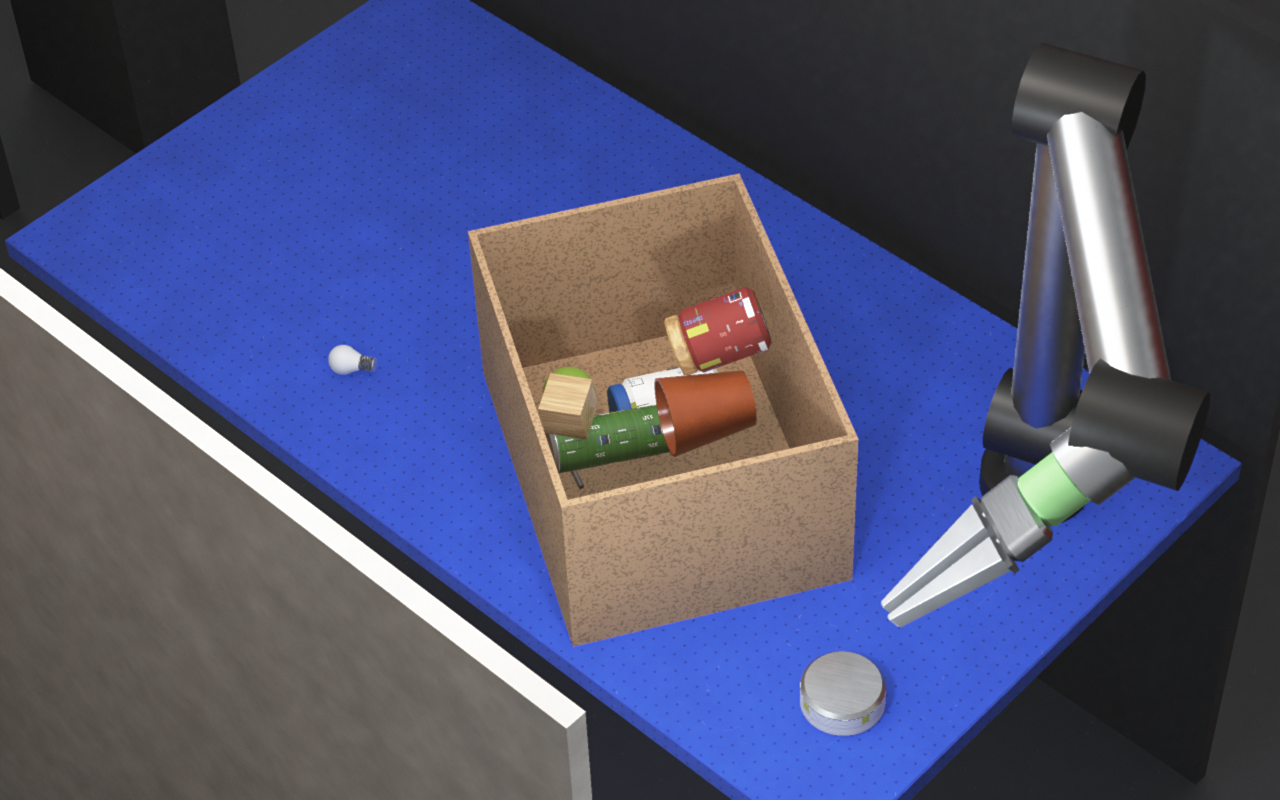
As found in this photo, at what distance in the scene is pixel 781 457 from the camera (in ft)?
8.624

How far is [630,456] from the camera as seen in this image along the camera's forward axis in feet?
9.294

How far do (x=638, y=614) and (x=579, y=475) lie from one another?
0.221m

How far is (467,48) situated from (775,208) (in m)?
0.485

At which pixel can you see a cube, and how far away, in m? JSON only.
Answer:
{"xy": [568, 406], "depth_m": 2.769}

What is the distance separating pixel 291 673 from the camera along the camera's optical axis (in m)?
2.339

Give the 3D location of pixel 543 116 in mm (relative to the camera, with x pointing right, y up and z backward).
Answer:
(-118, 347, -3306)

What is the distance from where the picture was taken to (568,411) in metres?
2.765

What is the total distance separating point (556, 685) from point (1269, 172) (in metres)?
1.266

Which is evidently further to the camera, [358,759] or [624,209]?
[624,209]

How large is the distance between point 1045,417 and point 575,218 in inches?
21.29

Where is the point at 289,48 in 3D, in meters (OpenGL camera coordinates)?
(-0.570, 0.572, -4.390)

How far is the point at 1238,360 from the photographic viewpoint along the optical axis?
285.5 cm

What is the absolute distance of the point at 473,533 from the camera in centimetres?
286.1

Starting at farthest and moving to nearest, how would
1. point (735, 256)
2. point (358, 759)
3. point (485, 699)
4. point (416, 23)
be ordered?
1. point (416, 23)
2. point (735, 256)
3. point (358, 759)
4. point (485, 699)

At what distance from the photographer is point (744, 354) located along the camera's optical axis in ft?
9.057

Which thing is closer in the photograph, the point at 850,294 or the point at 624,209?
the point at 624,209

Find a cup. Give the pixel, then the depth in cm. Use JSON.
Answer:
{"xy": [703, 408], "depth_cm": 275.7}

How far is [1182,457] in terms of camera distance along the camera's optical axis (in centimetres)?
228.1
